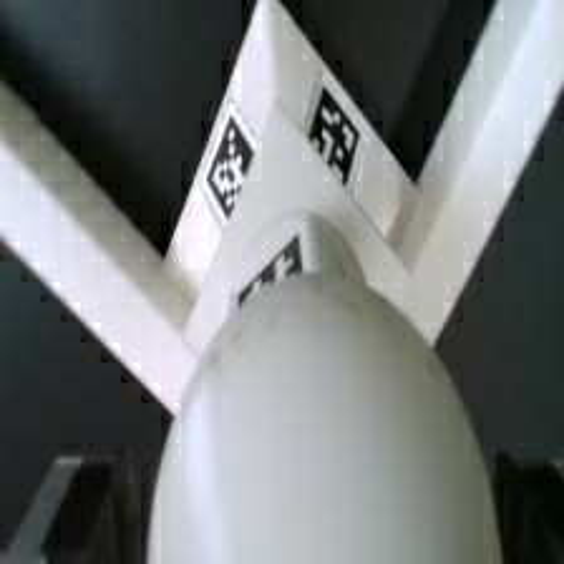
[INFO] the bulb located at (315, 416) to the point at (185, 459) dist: 2 centimetres
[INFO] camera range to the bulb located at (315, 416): 6 centimetres
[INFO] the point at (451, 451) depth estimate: 6 centimetres
